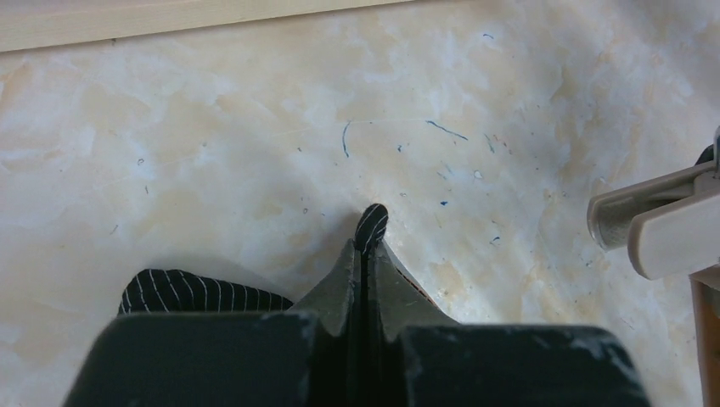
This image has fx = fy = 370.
> I'd like to know the distance between the underwear near (200, 293) and the point at (393, 99). Tell me briefly.
Close to 5.0 in.
> Give an estimate of the distance between the point at (64, 211) and the point at (515, 298). Tell me briefly.
Approximately 8.1 in.
> What's the distance between the point at (116, 286) and the point at (458, 292)? Tell me briefly.
Roughly 5.9 in.
> The point at (582, 258) is further than the underwear near (200, 293) by how much? Tell me briefly.
That's about 2.5 in.
